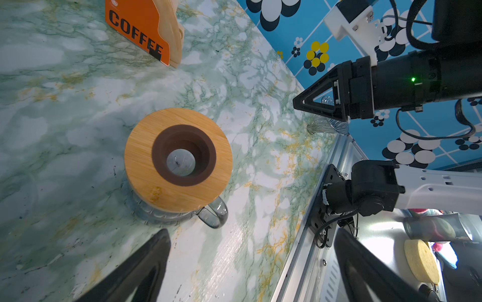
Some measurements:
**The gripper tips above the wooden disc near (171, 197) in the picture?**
No.

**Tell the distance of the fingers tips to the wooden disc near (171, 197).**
Approximately 0.085 m.

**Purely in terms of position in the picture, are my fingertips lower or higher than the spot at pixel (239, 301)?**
Higher.

